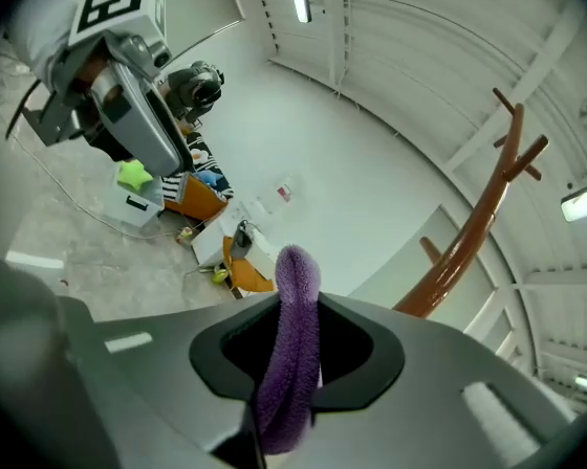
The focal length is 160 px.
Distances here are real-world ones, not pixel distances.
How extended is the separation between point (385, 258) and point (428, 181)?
1.032 meters

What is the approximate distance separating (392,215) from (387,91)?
1469mm

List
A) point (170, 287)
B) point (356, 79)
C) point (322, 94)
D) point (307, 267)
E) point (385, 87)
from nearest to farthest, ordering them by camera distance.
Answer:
1. point (307, 267)
2. point (170, 287)
3. point (385, 87)
4. point (356, 79)
5. point (322, 94)

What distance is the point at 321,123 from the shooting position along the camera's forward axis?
1.708 metres

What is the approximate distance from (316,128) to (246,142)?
93.9 centimetres

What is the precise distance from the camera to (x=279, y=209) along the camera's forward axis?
1.541m

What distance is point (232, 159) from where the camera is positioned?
1.874 metres

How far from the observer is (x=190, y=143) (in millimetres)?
1821

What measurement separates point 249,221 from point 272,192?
34.4 cm

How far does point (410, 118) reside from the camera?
1258 mm

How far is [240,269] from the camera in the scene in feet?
3.241

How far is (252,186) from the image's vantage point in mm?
1756

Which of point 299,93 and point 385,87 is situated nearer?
point 385,87

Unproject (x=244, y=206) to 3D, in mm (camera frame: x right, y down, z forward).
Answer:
(-456, -253, 1426)

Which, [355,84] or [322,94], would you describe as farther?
[322,94]

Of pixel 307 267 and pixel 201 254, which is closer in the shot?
pixel 307 267

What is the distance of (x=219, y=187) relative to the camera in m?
1.716

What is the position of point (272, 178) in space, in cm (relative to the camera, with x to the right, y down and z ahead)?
(-25.0, -63.6, 172.2)

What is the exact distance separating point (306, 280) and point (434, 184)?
2.102 metres

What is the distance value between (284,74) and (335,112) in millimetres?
1453

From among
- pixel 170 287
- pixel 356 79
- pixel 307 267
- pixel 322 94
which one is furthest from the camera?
pixel 322 94

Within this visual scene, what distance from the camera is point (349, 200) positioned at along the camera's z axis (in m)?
1.528

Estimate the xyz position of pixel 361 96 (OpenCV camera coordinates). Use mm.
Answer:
(867, -1763, 1485)
